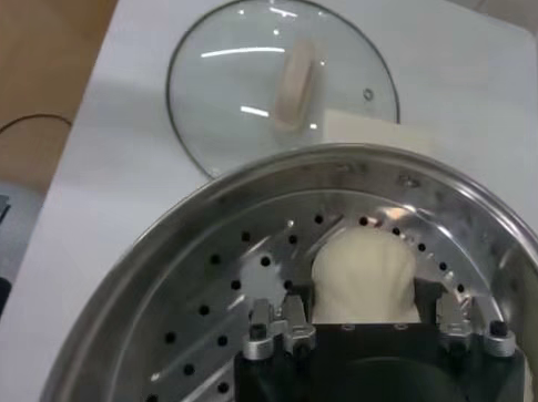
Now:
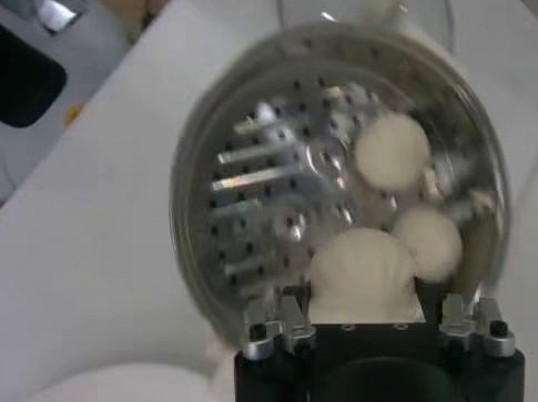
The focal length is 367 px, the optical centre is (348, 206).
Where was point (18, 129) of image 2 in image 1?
out of view
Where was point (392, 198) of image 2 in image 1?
hidden
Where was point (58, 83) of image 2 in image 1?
[5, 293]
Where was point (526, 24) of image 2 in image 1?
[460, 20]
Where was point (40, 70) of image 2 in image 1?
out of view
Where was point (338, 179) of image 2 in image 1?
hidden
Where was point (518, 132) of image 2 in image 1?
[508, 137]
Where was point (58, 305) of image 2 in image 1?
out of view
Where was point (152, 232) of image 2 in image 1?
out of view
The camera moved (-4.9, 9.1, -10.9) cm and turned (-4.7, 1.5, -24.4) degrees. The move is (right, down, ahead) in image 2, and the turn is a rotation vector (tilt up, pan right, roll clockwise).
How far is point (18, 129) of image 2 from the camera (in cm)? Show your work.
Same point in image 1: out of view, so can't triangulate
Depth by eye: about 80.6 cm
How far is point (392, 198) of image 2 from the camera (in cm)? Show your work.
Same point in image 1: hidden, so can't triangulate
Depth by eye: about 38.1 cm
